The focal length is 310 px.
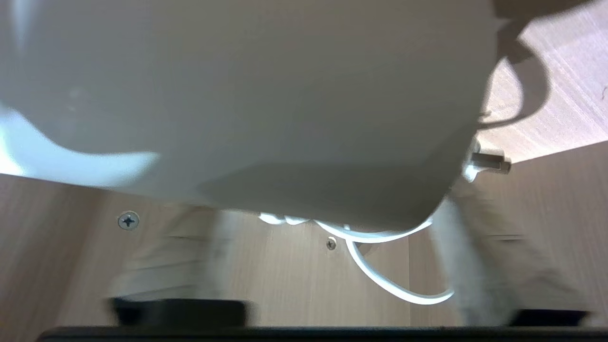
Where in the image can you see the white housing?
[238,94]

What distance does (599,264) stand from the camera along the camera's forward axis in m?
0.203
